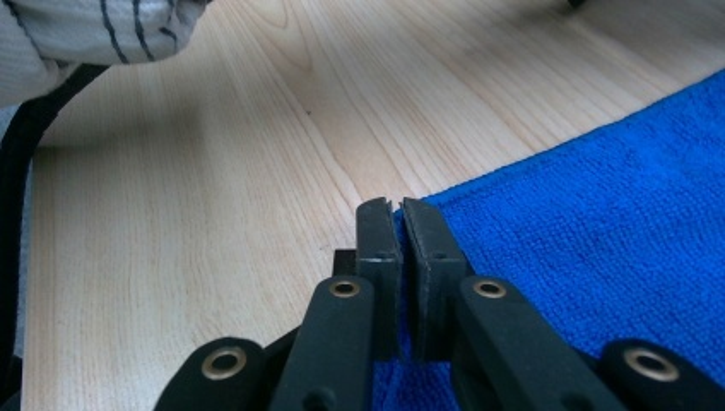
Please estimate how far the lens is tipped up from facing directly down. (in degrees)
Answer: 32 deg
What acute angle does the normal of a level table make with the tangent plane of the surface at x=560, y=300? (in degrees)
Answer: 89 deg
